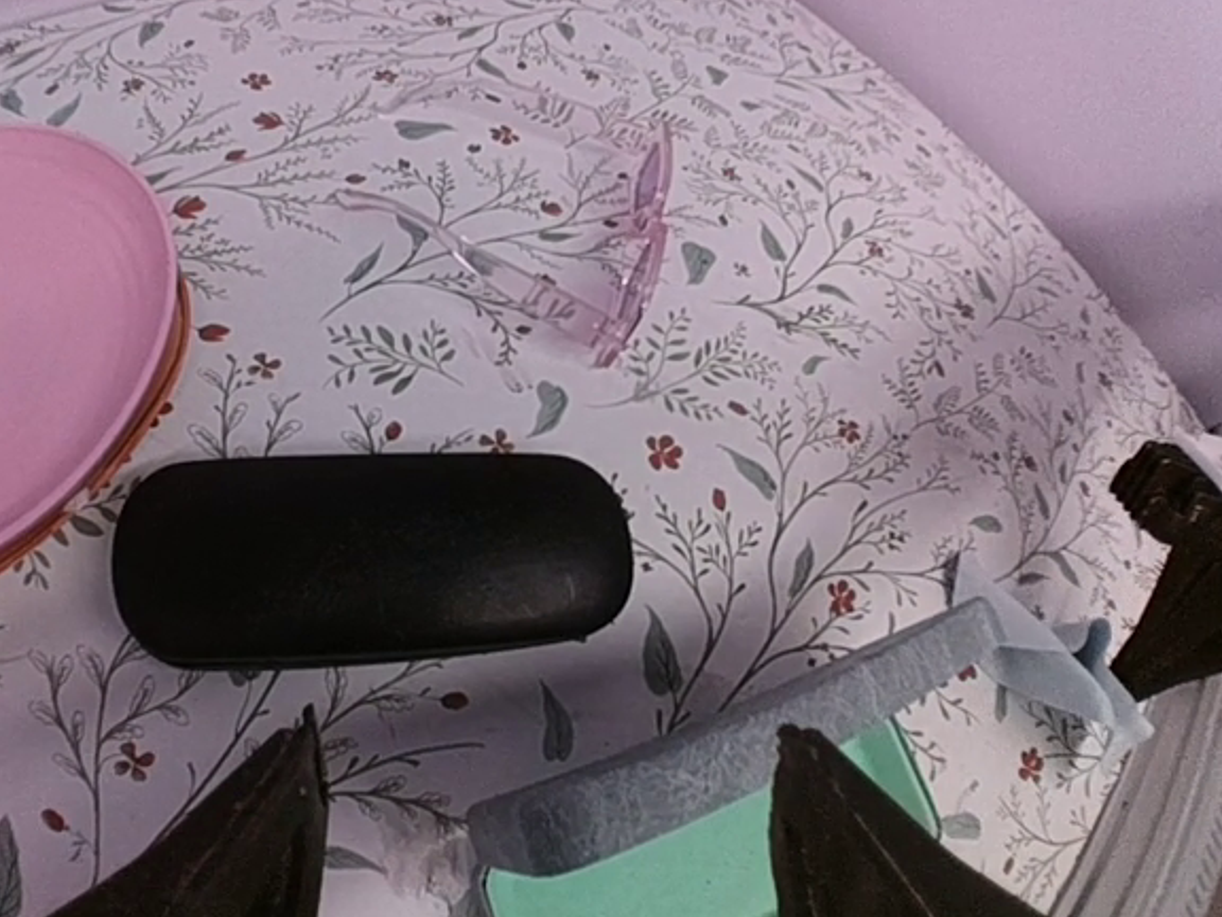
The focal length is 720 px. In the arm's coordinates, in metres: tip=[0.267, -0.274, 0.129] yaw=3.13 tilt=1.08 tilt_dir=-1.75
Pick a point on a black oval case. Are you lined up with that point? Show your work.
Black oval case: pixel (285, 561)
Going straight down, the gripper lands at: (429, 808)
Gap right in the picture: about -0.049 m
Gap up in the picture: about 0.061 m
Picture right, in the arm's axes = (cos(yaw), sin(yaw)) = (cos(3.13), sin(3.13)) = (-1.000, 0.012)
Picture up, in the arm's axes = (-sin(yaw), cos(yaw)) = (-0.012, -1.000)
Move = gap right * picture right + gap up * picture up = -0.049 * (-1.000, 0.012) + 0.061 * (-0.012, -1.000) = (0.048, -0.062) m
Goal = tip + move = (0.267, -0.274) + (0.048, -0.062) = (0.315, -0.336) m
Length of the move = sqrt(0.048^2 + (-0.062)^2) = 0.078 m
Lined up (within 0.02 m)? 0.078 >= 0.02, so no
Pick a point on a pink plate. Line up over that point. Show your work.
Pink plate: pixel (26, 270)
Going straight down, the gripper lands at: (429, 808)
Gap right in the picture: about -0.178 m
Gap up in the picture: about 0.161 m
Picture right, in the arm's axes = (cos(yaw), sin(yaw)) = (cos(3.13), sin(3.13)) = (-1.000, 0.012)
Picture up, in the arm's axes = (-sin(yaw), cos(yaw)) = (-0.012, -1.000)
Move = gap right * picture right + gap up * picture up = -0.178 * (-1.000, 0.012) + 0.161 * (-0.012, -1.000) = (0.176, -0.163) m
Goal = tip + move = (0.267, -0.274) + (0.176, -0.163) = (0.443, -0.437) m
Length of the move = sqrt(0.176^2 + (-0.163)^2) = 0.240 m
Lined up before moving (within 0.02 m)? 0.240 >= 0.02, so no
